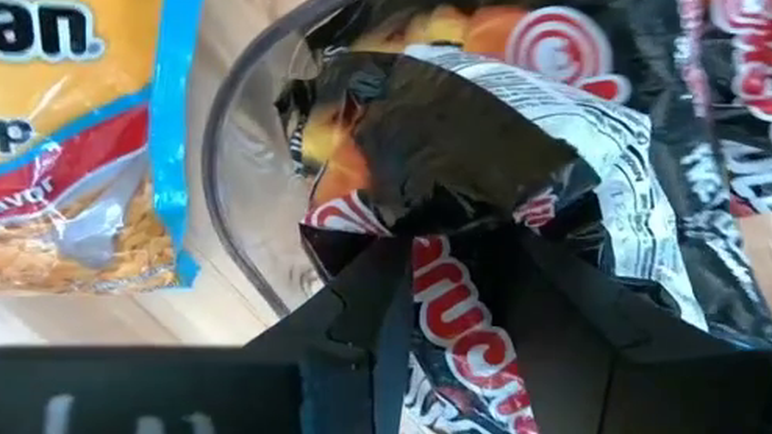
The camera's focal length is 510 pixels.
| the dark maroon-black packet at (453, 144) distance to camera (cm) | 10 |
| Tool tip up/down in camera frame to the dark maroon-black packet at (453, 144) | up |
